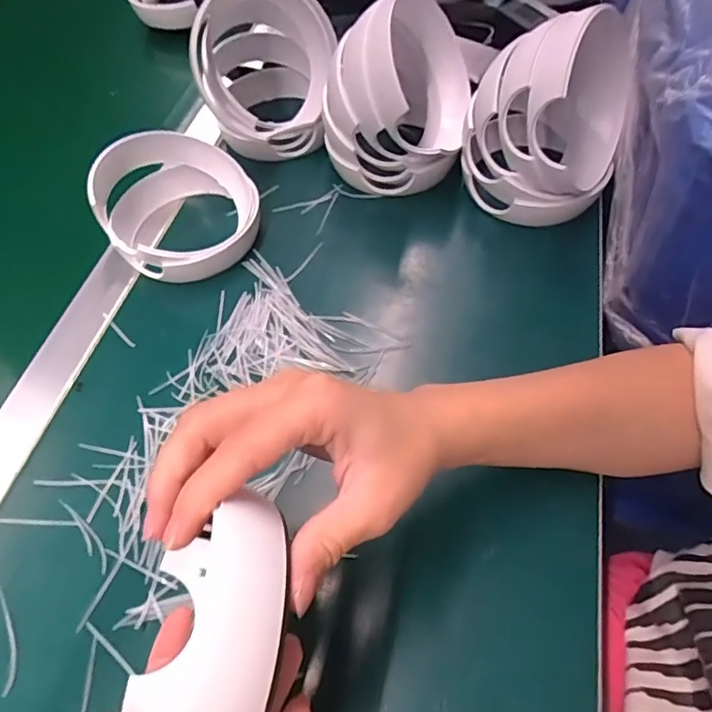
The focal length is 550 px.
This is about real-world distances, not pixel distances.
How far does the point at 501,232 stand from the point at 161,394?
0.289m

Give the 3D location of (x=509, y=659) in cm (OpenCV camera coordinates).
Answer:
(7.9, 15.6, 27.9)

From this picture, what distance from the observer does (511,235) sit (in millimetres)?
446

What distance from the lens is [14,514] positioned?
13.00 inches

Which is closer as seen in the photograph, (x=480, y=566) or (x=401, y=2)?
(x=480, y=566)

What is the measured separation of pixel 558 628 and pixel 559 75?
329mm

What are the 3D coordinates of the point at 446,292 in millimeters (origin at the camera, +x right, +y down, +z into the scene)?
(67, -47, 412)

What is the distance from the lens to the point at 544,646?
0.283m

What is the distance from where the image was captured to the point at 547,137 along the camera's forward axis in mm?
488

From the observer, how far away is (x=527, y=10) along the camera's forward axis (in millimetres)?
500

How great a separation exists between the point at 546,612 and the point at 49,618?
26.4 centimetres

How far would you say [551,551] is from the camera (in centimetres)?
29.9

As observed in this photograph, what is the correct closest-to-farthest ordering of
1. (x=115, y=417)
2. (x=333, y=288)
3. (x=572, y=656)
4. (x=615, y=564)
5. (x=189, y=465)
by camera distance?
(x=189, y=465) → (x=572, y=656) → (x=115, y=417) → (x=333, y=288) → (x=615, y=564)

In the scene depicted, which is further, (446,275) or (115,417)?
(446,275)

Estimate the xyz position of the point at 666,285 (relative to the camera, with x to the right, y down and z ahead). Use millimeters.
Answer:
(222, -50, 395)

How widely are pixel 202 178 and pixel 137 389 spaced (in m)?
0.201

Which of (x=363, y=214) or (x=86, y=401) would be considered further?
(x=363, y=214)

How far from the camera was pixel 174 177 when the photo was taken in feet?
1.557

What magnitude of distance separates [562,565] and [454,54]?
0.406m

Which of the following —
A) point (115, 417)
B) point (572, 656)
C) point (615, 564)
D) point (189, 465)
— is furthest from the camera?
point (615, 564)

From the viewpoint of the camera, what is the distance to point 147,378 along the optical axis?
378 mm

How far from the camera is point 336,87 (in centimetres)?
42.5
